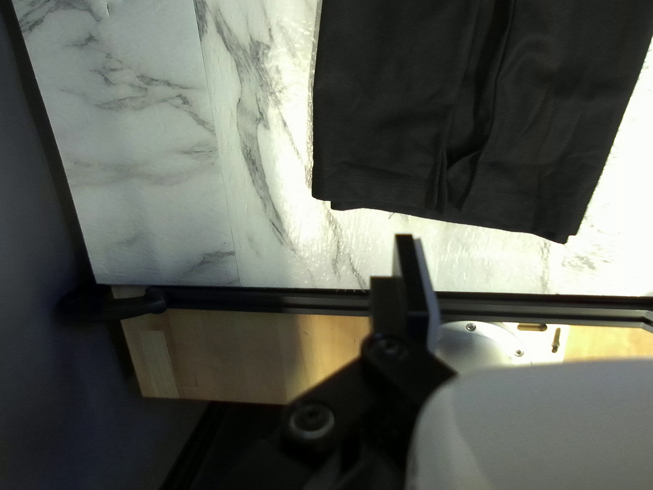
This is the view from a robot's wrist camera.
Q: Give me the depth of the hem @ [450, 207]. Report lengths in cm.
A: about 42.4 centimeters
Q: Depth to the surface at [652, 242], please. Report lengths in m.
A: about 0.415 meters
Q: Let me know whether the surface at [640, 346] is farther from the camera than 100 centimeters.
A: no
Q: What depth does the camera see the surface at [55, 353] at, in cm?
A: about 52.4 centimeters
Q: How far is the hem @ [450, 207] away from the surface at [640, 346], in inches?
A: about 9.1 inches
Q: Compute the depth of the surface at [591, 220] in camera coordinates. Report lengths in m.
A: about 0.418 meters
